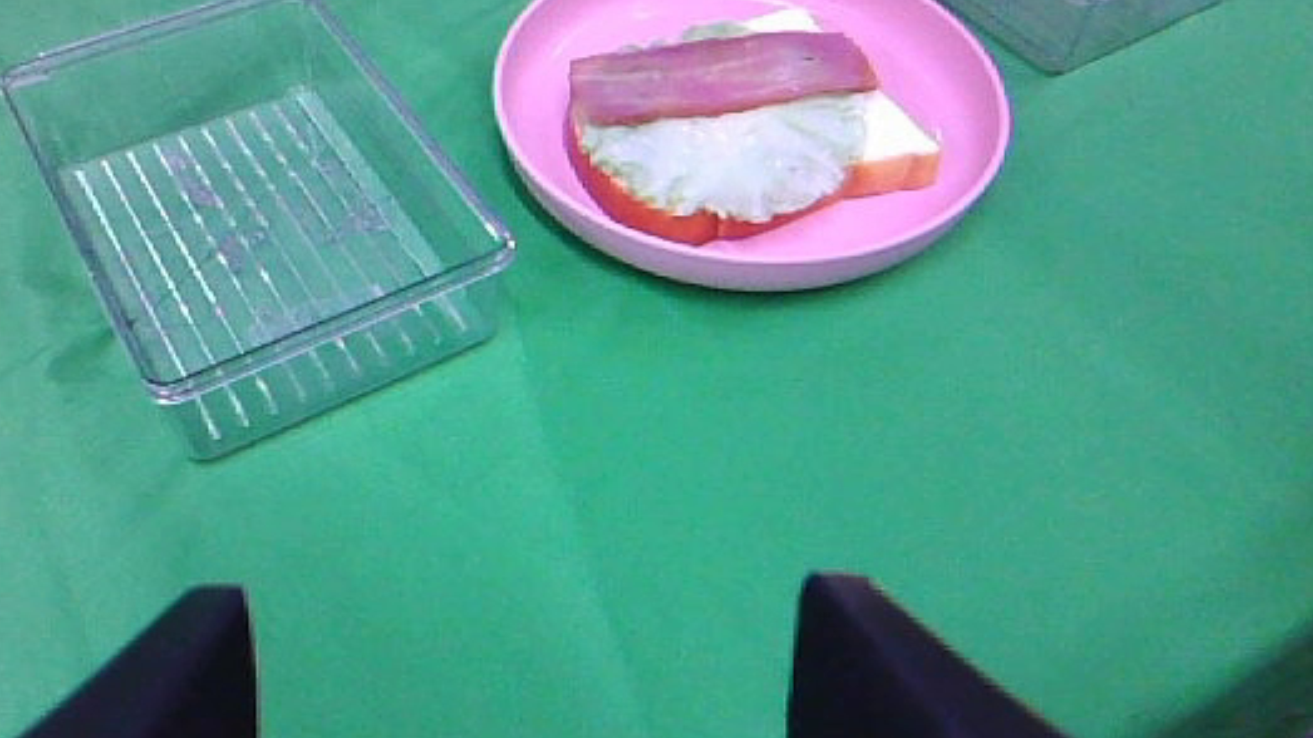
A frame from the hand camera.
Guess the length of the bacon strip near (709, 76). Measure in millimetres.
Maybe 125 mm.
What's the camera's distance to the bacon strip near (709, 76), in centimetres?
Somewhere near 51.5 cm.
